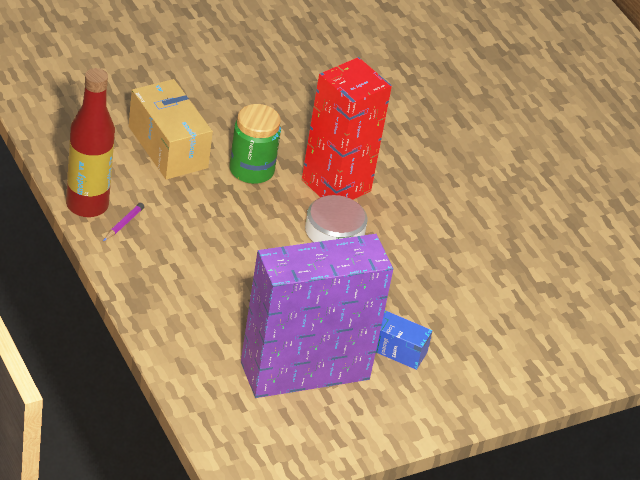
How wide is the bottle, for grasping purposes? Roughly 0.06 m.
please estimate depth for the can Roughly 2.96 m.
real length of the jar? Roughly 0.11 m.
how wide the jar is? Roughly 0.06 m.
